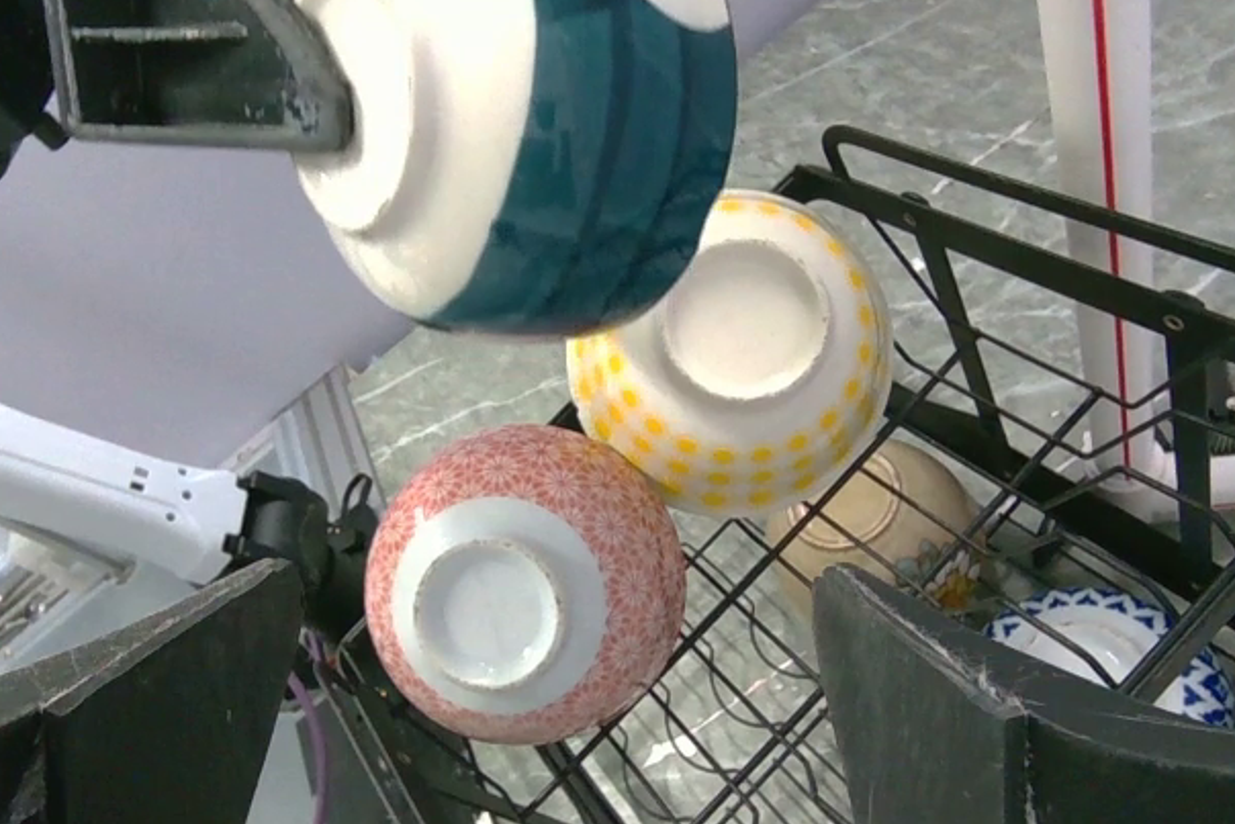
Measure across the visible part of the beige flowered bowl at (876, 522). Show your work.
Actual span ~ 8.7 cm
Opposite edges: (798, 532), (972, 523)
Span in pixels = sqrt((972 - 798)**2 + (532 - 523)**2) = 174 px
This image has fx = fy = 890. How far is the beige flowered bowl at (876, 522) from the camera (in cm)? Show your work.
Distance = focal length * actual span / span in pixels = 890 * 8.7 / 174 = 44.5 cm
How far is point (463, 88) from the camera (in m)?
0.169
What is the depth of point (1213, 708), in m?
0.350
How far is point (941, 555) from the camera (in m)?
0.430
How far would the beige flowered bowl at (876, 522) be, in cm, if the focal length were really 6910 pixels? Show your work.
Distance = focal length * actual span / span in pixels = 6910 * 8.7 / 174 = 345.5 cm
